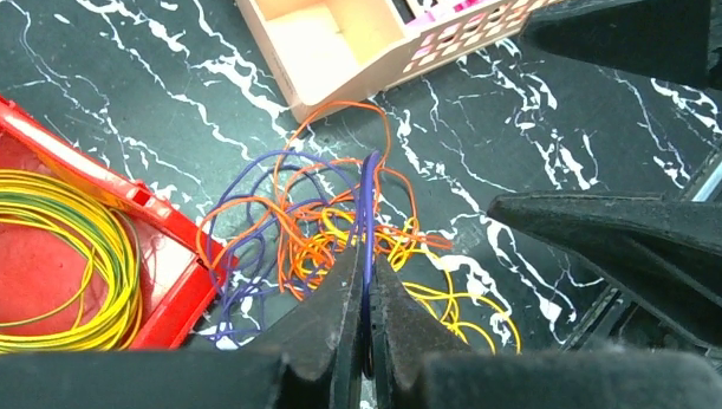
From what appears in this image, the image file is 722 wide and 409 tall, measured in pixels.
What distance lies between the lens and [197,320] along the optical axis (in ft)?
1.08

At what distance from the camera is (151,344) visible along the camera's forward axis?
28.5 centimetres

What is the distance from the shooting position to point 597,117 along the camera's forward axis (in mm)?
419

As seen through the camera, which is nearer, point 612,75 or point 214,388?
point 214,388

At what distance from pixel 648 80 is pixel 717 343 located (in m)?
0.36

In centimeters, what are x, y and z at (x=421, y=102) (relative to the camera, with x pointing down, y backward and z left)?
(-7.8, -38.8, -4.6)

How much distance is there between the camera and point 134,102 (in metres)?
0.34

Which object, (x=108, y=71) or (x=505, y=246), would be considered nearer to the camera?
(x=108, y=71)

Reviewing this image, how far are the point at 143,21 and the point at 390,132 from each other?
189mm

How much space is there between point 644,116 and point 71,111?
443mm

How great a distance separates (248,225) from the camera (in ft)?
1.14

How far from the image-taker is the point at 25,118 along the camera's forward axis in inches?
10.07

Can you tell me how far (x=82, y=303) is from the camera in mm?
294

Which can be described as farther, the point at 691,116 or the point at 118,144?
the point at 691,116

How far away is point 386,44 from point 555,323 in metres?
0.24

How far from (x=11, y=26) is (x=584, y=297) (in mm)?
448

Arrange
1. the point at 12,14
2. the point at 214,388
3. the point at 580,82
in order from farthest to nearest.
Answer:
the point at 580,82
the point at 12,14
the point at 214,388

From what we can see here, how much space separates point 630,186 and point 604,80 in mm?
92

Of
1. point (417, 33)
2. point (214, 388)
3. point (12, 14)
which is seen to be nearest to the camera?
point (214, 388)

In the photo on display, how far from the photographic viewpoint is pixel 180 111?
34.9cm

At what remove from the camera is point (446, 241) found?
374 mm

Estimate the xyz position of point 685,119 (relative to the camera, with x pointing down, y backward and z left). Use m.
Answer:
(-0.074, -0.438, -0.286)

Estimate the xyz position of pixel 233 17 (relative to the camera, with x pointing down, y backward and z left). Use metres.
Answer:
(-0.135, -0.368, 0.092)
